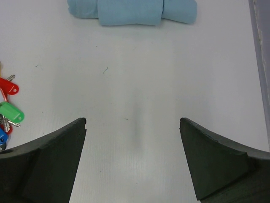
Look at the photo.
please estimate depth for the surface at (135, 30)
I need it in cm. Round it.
37 cm

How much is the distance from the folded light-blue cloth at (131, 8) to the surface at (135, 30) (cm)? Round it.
5 cm

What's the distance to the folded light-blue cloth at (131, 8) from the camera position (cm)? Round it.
33 cm

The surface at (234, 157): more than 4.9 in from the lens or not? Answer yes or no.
no

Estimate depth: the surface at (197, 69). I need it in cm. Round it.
37 cm

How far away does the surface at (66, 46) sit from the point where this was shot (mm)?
344 mm

